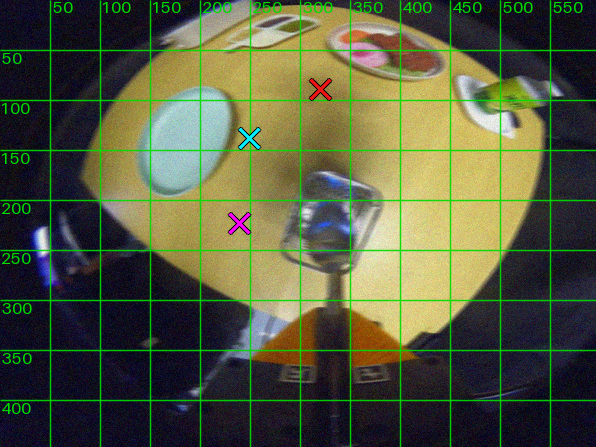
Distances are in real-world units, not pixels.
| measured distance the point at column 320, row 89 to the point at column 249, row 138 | 13.4 centimetres |
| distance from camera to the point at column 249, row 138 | 26.9 centimetres |
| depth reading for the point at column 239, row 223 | 30.2 centimetres |
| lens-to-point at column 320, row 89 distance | 23.8 centimetres |
